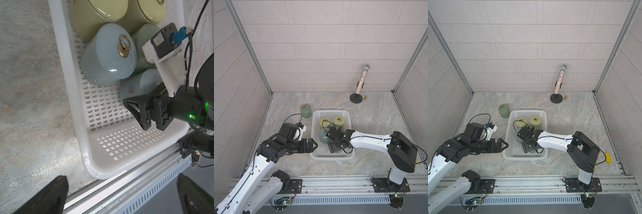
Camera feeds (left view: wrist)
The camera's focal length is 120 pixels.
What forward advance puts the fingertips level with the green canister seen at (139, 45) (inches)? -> Close to 7.4in.
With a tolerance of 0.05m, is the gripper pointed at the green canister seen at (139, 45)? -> No.
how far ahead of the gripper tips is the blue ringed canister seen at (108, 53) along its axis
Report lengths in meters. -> Around 0.132m forward.
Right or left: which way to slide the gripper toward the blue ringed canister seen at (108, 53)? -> I'd say left.
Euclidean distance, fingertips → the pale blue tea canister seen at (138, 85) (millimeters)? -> I estimate 173mm.
